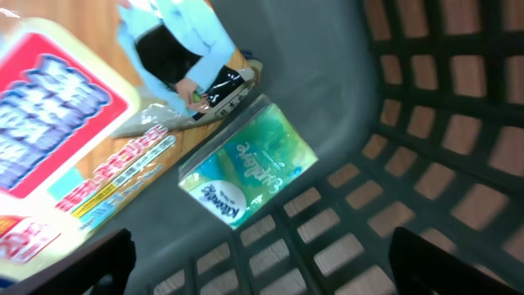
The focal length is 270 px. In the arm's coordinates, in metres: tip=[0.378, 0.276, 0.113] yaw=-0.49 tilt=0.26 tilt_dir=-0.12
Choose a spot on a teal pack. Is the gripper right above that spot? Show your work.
Teal pack: at (264, 156)
Where the gripper would land: (233, 166)
Offset right in the image ≈ 0.018 m
Offset up in the image ≈ 0.005 m
Image right, in the arm's axes = (cos(yaw), sin(yaw)) = (cos(-0.49), sin(-0.49)) = (0.882, -0.471)
Image up, in the arm's axes = (-sin(yaw), cos(yaw)) = (0.471, 0.882)
Move = offset right × image right + offset up × image up = 0.018 × (0.882, -0.471) + 0.005 × (0.471, 0.882) = (0.018, -0.004) m
New position = tip + move = (0.378, 0.276) + (0.018, -0.004) = (0.396, 0.272) m
Length of the move = √(0.018² + (-0.004)²) = 0.018 m
Lined up (within 0.02 m)? 0.018 < 0.02, so yes
